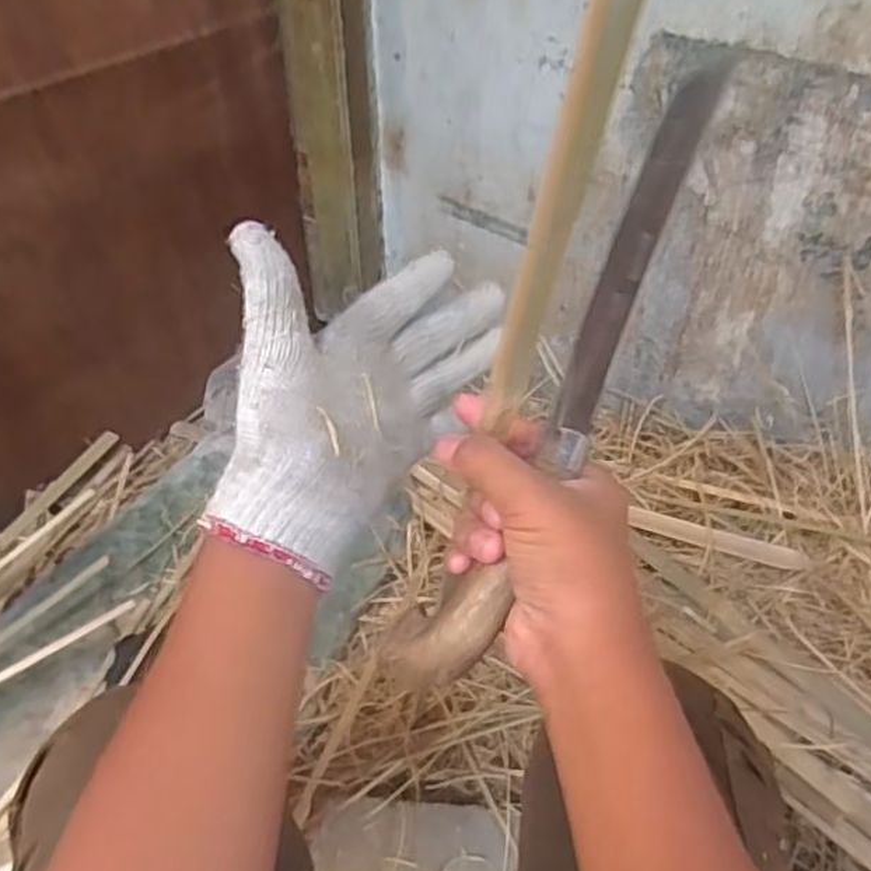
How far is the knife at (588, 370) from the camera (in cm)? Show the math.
Edges: (735, 60), (409, 684)
True size parallel to the image plane ≈ 35.1 cm
Apparent size = sqrt((735 - 409)^2 + (684 - 60)^2) = 704 px
Focal length ≈ 790 px
Depth = focal length * true size / apparent size = 790 * 35.1 / 704 = 39.4 cm
